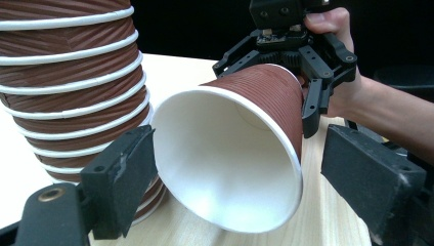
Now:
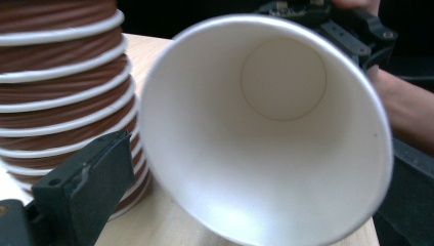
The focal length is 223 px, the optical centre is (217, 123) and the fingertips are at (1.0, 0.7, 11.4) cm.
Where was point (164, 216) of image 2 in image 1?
[179, 221]
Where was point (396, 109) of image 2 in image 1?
[383, 113]
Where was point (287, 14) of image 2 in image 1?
[270, 40]
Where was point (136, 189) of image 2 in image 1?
[155, 198]
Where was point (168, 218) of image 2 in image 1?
[183, 222]
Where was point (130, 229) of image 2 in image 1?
[151, 232]
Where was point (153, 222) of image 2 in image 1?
[170, 226]
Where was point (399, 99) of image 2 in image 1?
[385, 104]
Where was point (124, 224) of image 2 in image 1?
[146, 228]
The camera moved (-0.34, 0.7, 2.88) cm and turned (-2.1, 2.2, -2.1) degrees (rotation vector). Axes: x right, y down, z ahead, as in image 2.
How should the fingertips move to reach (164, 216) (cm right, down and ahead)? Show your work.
In image 1: (179, 221)
Lens distortion: small
Without the rotation = (179, 221) rotated by (2.1, -2.2, 2.1) degrees = (167, 211)
Shift in y = 211 − 216 = -5 px, too small to triangulate
Estimated depth ≈ 16.7 cm
Right of the camera = (x − centre x) × depth / focal length = (164 − 217) × 16.7 / 223 = -4.0 cm
Down from the camera = (y − centre y) × depth / focal length = (216 − 123) × 16.7 / 223 = 7.0 cm
Offset = (right, down, depth) − fingertips = (-4.0, 7.0, 16.7) − (1.0, 0.7, 11.4) = (-5.0, 6.3, 5.3) cm
Would the fingertips close on that exact spot? no
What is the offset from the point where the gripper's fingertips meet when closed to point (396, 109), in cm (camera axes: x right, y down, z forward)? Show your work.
In image 1: (383, 113)
Lens distortion: small
Without the rotation = (383, 113) rotated by (2.1, -2.2, 2.1) degrees = (371, 111)
Shift in x = 371 − 396 = -25 px
Pixels from centre = 371 − 217 = 154 px
Depth = (focal length × move right − pixels from centre × move ahead) / shift = (223 × (-0.34) − 154 × 2.88) / (-25) = (-75.82 − 443.52) / (-25) = -519.34 / (-25) = 20.8 cm
Right of the camera ≈ 17.0 cm
Down from the camera ≈ -1.3 cm
Offset = (right, down, depth) − fingertips = (17.0, -1.3, 20.8) − (1.0, 0.7, 11.4) = (16.0, -2.0, 9.4) cm
Would the fingertips close on that exact spot? no
